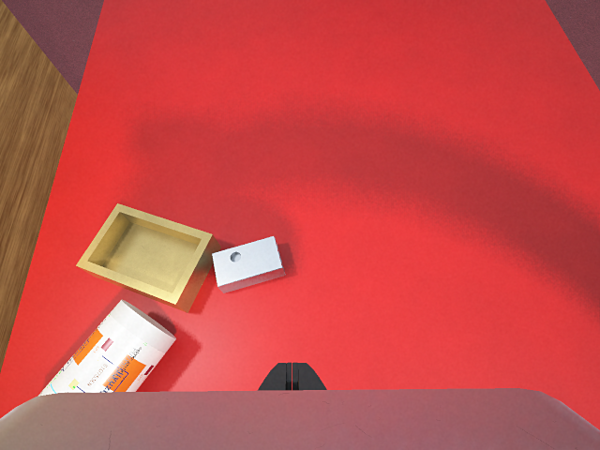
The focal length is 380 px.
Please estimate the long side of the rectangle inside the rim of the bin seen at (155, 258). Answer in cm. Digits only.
10.5
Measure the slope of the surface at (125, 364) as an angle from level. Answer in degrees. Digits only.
44
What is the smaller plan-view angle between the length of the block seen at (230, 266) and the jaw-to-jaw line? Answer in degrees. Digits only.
15
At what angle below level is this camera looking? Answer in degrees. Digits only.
62
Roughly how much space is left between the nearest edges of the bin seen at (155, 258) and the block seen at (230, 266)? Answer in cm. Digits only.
0.4
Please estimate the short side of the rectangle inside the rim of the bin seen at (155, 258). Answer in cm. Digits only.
6.2
